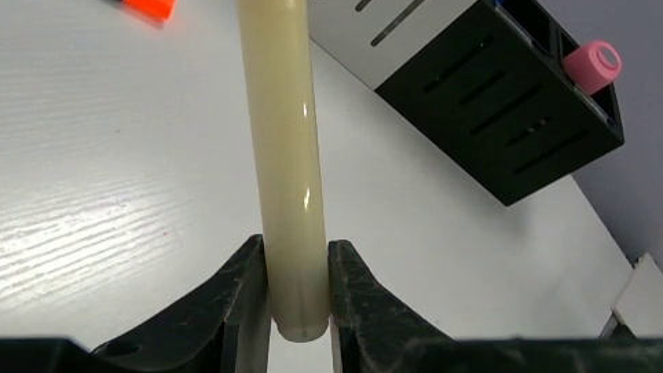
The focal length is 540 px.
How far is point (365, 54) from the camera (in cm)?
48.0
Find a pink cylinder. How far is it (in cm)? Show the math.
Pixel: (594, 65)
Edge pixels: (582, 47), (606, 84)
Size in the image = √((606 − 582)² + (84 − 47)²) = 44 px
Actual size ≈ 3.9 cm
Distance = focal length × actual size ÷ size in the image = 540 × 3.9 ÷ 44 = 47.9 cm
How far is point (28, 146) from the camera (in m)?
0.276
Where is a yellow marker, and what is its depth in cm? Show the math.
Pixel: (273, 17)
Edge pixels: (248, 99), (313, 93)
Size in the image = √((313 − 248)² + (99 − 93)²) = 65 px
Actual size ≈ 1.4 cm
Distance = focal length × actual size ÷ size in the image = 540 × 1.4 ÷ 65 = 11.6 cm
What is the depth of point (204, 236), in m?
0.316
